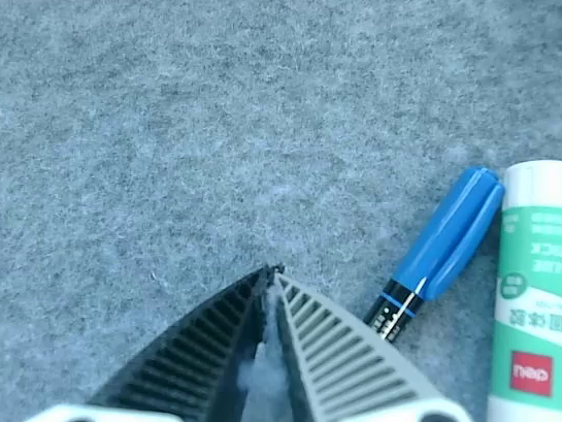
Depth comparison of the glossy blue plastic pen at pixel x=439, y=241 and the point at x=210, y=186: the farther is the point at x=210, y=186.
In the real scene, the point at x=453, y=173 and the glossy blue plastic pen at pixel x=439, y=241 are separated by 30mm, point to point.
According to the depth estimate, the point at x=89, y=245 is 162mm from the camera.
